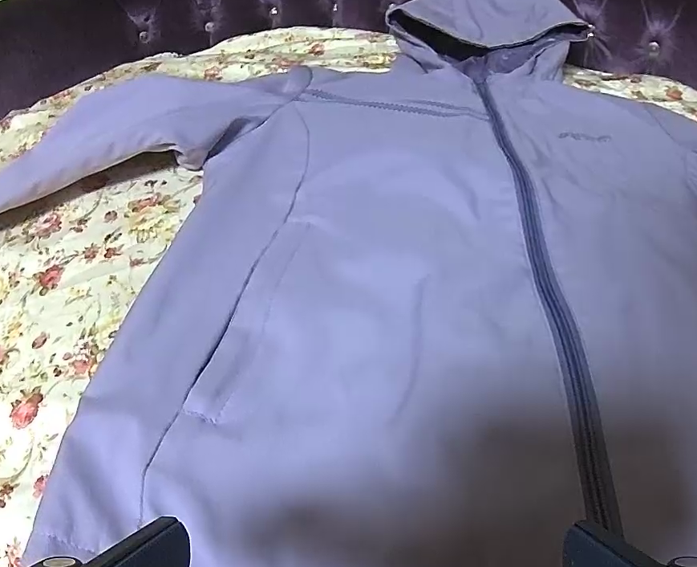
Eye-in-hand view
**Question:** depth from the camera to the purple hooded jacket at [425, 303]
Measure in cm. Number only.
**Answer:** 27.1

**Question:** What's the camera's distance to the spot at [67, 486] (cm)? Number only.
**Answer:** 20.2

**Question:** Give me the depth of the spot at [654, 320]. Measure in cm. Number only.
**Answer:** 25.0

